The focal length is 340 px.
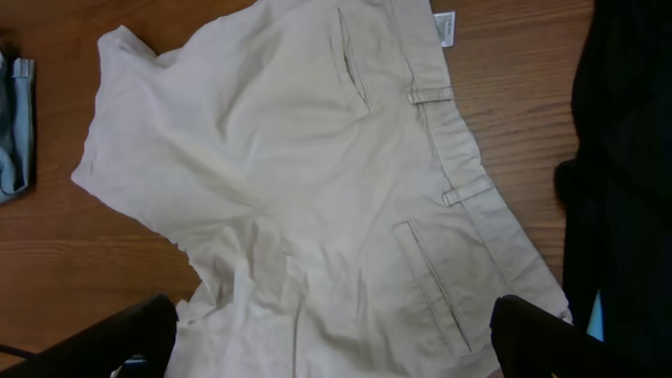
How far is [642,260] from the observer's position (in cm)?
27.7

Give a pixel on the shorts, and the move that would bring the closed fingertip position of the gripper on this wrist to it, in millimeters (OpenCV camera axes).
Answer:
(314, 180), offset (-22, -44, 312)

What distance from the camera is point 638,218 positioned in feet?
0.906

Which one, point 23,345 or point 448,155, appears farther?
point 23,345

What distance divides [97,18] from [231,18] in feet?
0.894

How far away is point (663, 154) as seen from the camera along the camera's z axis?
267 mm

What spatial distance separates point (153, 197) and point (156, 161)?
52 millimetres

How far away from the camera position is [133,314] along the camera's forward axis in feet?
0.252

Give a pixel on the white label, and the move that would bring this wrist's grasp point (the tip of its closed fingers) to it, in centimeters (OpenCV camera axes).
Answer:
(444, 25), offset (12.4, -21.4, 28.1)

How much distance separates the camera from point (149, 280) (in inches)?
18.35

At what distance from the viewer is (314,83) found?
41.8cm

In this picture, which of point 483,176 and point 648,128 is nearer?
point 648,128

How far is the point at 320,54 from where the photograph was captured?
418 mm

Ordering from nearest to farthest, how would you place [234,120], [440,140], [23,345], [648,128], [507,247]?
[648,128]
[507,247]
[440,140]
[234,120]
[23,345]

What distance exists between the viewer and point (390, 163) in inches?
15.00

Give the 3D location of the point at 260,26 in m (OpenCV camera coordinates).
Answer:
(-0.095, -0.211, 0.445)

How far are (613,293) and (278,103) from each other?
39.2cm

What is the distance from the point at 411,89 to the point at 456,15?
0.094 m

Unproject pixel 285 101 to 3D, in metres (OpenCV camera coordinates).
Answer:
(-0.060, -0.108, 0.428)
